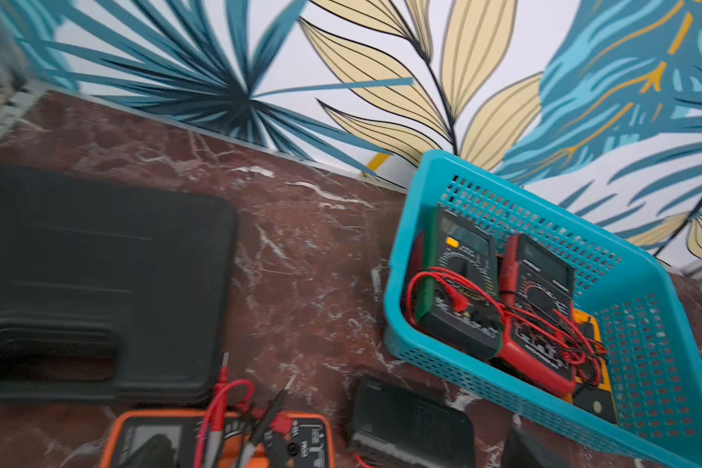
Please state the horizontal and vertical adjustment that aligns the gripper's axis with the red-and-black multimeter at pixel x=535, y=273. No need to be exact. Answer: The gripper should go 23 centimeters to the right and 11 centimeters down.
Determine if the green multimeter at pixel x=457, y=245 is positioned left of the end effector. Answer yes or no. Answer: no
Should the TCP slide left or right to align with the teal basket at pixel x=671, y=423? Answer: Right, judging by the image.
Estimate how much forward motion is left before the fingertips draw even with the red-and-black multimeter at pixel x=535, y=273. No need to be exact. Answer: 29 centimeters from the fingertips.
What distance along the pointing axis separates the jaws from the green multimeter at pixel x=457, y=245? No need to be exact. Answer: The green multimeter at pixel x=457, y=245: 27 centimeters.
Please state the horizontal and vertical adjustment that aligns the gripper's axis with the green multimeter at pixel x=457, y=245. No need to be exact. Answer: The sideways and vertical offset from the gripper's axis to the green multimeter at pixel x=457, y=245 is 13 centimeters to the right and 7 centimeters down.
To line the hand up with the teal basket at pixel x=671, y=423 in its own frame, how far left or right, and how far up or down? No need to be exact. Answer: To center the teal basket at pixel x=671, y=423 on the tool axis, the gripper moves 35 centimeters to the right and 22 centimeters down.
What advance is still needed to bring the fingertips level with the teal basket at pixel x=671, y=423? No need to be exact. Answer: 18 centimeters or so.
